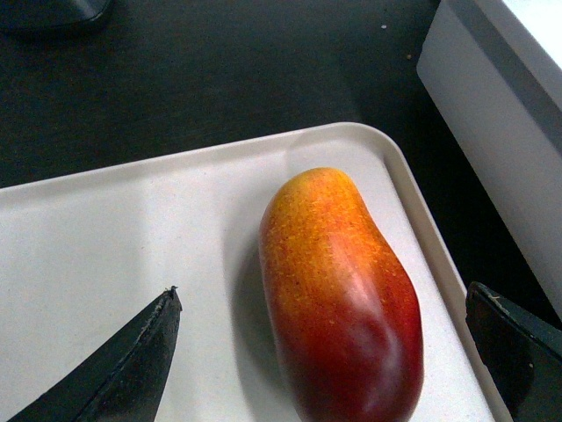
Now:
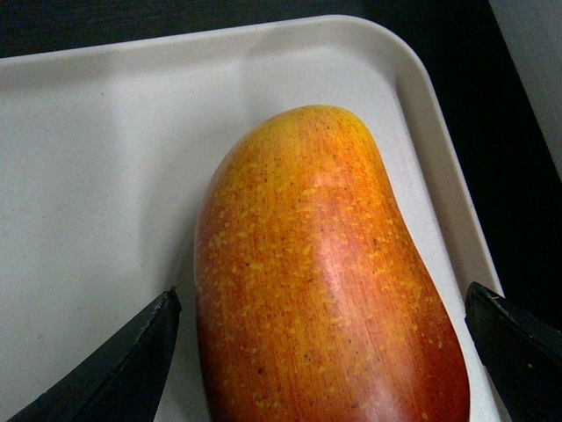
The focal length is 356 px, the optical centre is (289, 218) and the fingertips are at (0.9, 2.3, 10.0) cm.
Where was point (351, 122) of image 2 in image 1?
[337, 173]
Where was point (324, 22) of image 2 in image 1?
[334, 126]
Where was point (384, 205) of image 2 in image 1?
[356, 209]
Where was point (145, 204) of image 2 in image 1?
[227, 234]
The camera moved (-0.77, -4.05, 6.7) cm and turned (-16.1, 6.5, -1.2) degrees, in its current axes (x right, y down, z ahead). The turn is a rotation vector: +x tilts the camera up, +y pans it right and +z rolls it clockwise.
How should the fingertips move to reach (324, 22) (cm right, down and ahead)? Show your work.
In image 1: (334, 126)
Lens distortion: small
Corrected for the turn = (334, 126) rotated by (16.1, -6.5, 1.2) degrees = (299, 10)
Shift in x = 299 - 324 = -25 px
Pixels from centre = 299 - 289 = 10 px
Depth = (focal length * move right - pixels from centre * move ahead) / shift = (356 * (-0.77) - 10 * 6.7) / (-25) = (-274.12 - 67) / (-25) = -341.12 / (-25) = 13.6 cm
Right of the camera = (x - centre x) * depth / focal length = (324 - 289) * 13.6 / 356 = 1.3 cm
Down from the camera = (y - centre y) * depth / focal length = (22 - 218) * 13.6 / 356 = -7.5 cm
From the fingertips = (right, down, depth) - fingertips = (1.3, -7.5, 13.6) - (0.9, 2.3, 10.0) = (0.4, -9.8, 3.6) cm
Between the fingers? no
